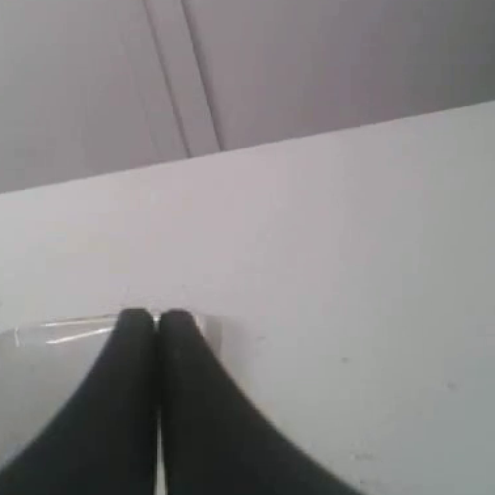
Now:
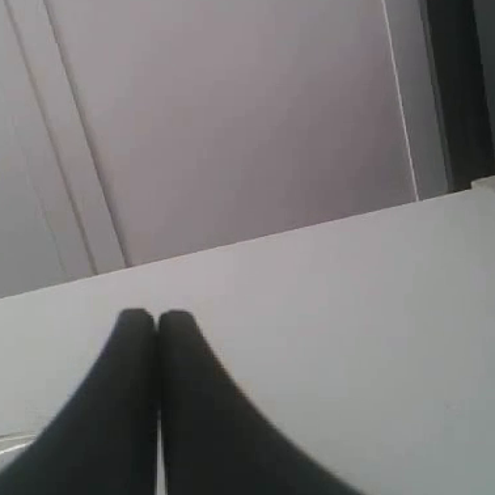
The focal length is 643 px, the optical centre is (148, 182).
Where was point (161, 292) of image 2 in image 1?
[263, 180]
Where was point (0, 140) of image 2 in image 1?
[92, 12]
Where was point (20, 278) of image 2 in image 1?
[111, 154]
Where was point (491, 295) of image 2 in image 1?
out of view
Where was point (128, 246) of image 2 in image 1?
[222, 126]
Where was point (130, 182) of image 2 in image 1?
[226, 58]
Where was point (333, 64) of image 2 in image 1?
out of view
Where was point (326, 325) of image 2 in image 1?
[450, 225]
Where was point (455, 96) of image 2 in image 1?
out of view
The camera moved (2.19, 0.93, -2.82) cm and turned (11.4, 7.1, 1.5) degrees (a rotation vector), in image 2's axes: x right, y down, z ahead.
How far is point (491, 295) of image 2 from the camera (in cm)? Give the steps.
In image 1: out of view, so can't triangulate
Depth ≈ 48.4 cm
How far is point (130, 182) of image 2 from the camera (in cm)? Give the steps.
In image 1: (226, 58)
Lens distortion: small
With the camera's turn undone = (226, 58) rotated by (-11.4, -7.1, -1.5) degrees = (143, 187)
Shift in x = 143 - 130 = 13 px
Pixels from centre = 143 - 148 = -5 px
Depth = (focal length * move right - pixels from centre * move ahead) / shift = (643 * 2.19 - (-5) * (-2.82)) / 13 = (1408.17 - 14.1) / 13 = 1394.07 / 13 = 107.2 cm
